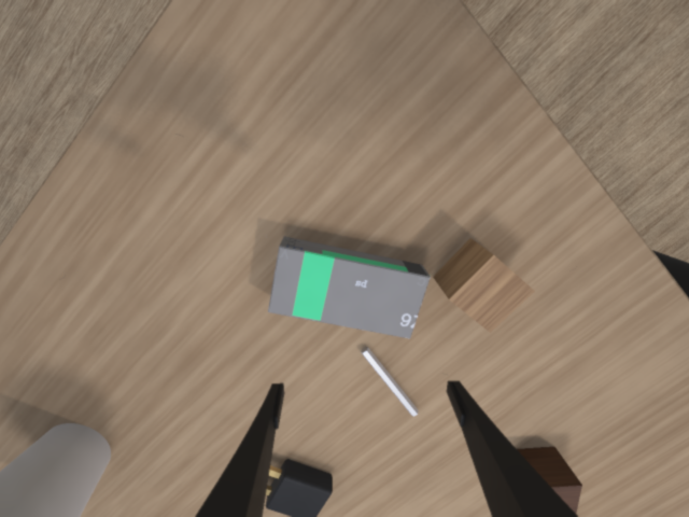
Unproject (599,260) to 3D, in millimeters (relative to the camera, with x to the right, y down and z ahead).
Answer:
(181, 1, 255)

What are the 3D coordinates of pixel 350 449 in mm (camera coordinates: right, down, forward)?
(5, 166, 306)

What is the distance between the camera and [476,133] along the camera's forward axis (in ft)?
0.735

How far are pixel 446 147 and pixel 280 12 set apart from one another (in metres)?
0.125

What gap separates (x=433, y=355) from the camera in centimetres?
27.7

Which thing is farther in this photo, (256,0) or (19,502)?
(19,502)

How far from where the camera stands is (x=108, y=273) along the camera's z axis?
24.6 cm

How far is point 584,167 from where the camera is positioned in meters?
0.233

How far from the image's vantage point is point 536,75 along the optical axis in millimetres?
859

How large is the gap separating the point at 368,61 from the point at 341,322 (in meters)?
0.163

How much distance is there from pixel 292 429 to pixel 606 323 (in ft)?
0.861

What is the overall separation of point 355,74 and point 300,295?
0.140m

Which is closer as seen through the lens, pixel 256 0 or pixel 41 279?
pixel 256 0

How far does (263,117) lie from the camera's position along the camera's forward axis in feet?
0.712

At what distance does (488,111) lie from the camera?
220 mm

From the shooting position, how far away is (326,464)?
31.1 centimetres

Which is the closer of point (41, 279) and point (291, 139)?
point (291, 139)
